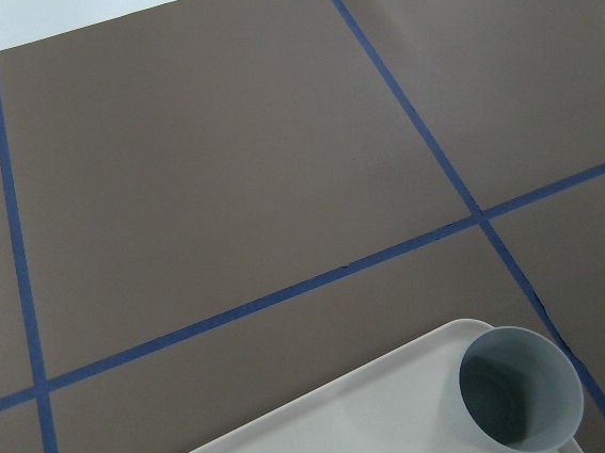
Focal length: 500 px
farther from camera: point (153, 321) or point (521, 10)? Reply in plain English.
It's point (521, 10).
If I drew a straight line from point (455, 273) to point (354, 447), how long would it be? No need to be exact. Reply in plain English.
Just about 17 cm.
distance point (153, 321) and point (548, 323)
No need to be exact. Reply in plain English.
About 33 cm.
